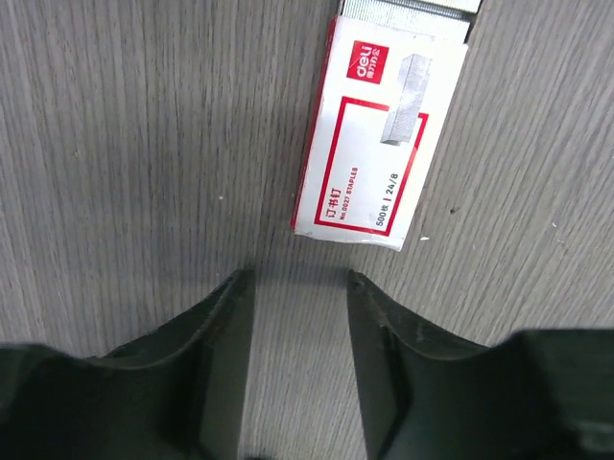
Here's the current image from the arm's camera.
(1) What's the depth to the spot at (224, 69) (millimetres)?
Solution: 117
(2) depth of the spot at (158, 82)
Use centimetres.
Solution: 11.8
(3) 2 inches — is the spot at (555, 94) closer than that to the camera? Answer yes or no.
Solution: No.
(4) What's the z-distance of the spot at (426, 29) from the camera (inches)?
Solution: 4.0
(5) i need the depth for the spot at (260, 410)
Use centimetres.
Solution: 18.9
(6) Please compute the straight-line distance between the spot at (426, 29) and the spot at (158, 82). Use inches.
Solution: 3.2
